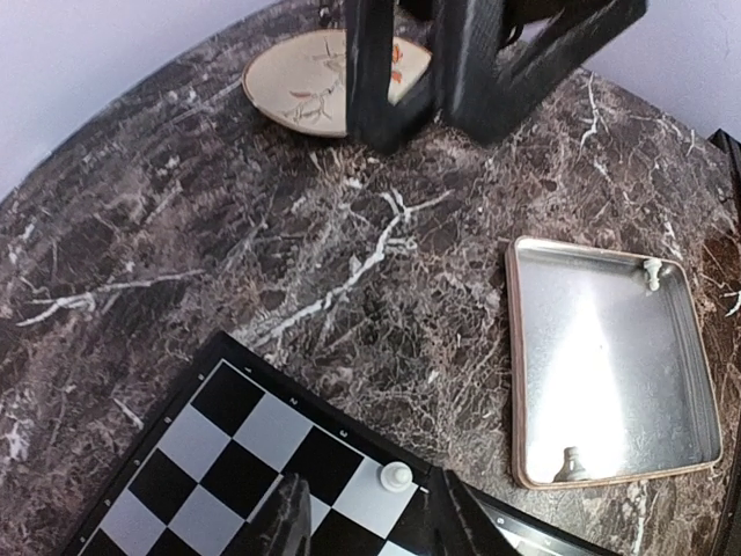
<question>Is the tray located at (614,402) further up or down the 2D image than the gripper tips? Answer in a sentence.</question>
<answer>In the 2D image, the tray located at (614,402) appears further up.</answer>
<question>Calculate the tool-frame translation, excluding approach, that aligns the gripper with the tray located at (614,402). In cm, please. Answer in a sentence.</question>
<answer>Move the gripper 16 cm right and 8 cm down.</answer>
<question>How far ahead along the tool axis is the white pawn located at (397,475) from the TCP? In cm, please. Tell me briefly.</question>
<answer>7 cm along the approach axis.</answer>
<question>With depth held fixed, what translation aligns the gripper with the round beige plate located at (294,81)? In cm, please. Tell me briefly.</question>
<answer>Just 7 cm left and 12 cm up.</answer>
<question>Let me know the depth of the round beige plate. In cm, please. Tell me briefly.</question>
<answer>36 cm from the camera.</answer>
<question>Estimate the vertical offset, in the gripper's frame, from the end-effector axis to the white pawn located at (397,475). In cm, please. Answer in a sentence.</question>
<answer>Move 8 cm down.</answer>
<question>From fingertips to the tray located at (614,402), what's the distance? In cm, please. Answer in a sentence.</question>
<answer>The gap is 21 cm.</answer>
